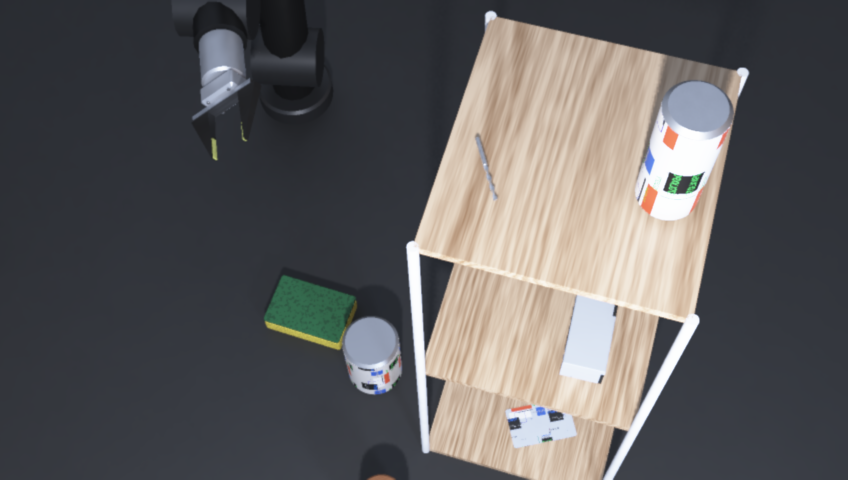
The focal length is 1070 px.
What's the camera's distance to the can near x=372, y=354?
1.38 meters.
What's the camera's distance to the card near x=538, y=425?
1.44 meters.
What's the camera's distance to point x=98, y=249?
1.58 meters.
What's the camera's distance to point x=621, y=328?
1.18 meters.
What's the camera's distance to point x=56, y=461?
1.44 meters.
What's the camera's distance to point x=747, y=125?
1.66 meters.
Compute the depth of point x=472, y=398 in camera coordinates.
1.46 meters.
